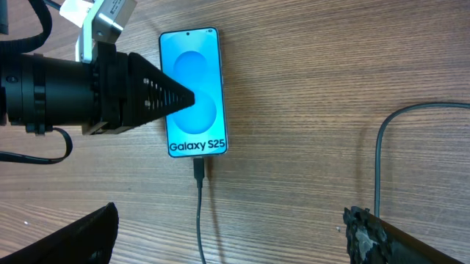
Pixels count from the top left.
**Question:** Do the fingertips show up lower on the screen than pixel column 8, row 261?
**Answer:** no

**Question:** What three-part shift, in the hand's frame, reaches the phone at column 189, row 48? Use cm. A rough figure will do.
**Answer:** 5 left, then 5 up, then 21 forward

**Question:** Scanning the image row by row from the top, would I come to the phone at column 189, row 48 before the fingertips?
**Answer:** yes

